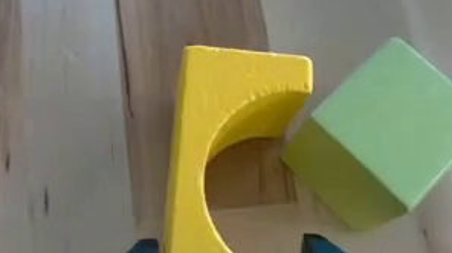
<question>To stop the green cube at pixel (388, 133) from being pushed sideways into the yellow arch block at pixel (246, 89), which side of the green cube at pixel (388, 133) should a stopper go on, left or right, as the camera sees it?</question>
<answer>left</answer>
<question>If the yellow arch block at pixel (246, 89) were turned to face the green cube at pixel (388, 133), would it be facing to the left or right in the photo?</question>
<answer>right</answer>
